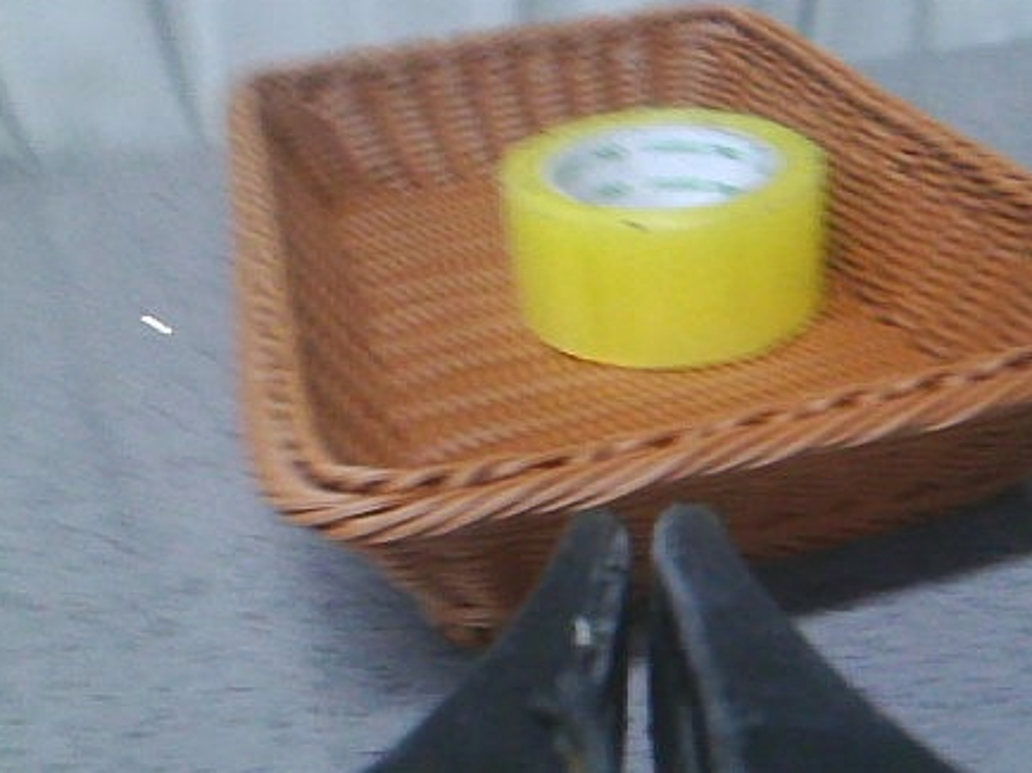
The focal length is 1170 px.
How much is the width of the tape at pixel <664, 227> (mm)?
103 millimeters
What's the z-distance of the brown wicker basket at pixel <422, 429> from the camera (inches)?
13.8 inches
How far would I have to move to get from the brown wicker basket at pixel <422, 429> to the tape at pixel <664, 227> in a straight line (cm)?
9.4 centimeters
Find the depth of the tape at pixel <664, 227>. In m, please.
0.348 meters
